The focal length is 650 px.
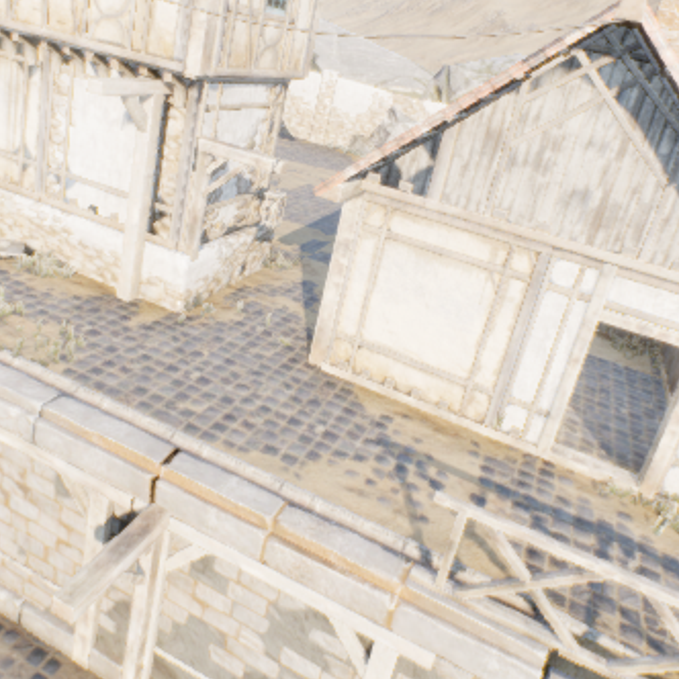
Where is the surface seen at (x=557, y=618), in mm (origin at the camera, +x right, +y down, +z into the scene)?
(1979, 2487, 6538)

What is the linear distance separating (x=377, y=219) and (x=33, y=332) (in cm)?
525

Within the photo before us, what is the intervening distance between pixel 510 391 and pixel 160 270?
234 inches

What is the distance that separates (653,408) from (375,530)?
22.3 ft

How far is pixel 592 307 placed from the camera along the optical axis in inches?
342

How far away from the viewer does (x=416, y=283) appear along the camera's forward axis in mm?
9496

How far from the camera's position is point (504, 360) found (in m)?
9.41

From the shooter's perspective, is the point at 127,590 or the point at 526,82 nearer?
the point at 526,82

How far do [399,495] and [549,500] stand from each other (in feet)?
6.74

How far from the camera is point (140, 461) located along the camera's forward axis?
25.1 feet

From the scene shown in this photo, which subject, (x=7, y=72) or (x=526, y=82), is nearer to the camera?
(x=526, y=82)

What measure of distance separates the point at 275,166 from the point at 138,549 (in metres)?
5.57

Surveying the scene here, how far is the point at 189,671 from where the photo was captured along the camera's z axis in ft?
28.0

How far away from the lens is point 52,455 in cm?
800

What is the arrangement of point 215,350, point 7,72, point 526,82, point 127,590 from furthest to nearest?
point 7,72 → point 215,350 → point 127,590 → point 526,82

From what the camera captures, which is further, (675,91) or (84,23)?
(84,23)

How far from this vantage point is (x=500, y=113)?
8150 mm

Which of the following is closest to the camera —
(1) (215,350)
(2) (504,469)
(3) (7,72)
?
(2) (504,469)

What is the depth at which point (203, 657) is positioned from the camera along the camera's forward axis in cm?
835

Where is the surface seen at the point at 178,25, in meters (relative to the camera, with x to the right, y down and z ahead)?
(-2.34, -4.57, 8.86)

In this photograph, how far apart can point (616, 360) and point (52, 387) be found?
34.5 feet

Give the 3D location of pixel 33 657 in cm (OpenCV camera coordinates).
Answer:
(-399, 404, 906)

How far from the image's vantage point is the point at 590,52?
7543 mm
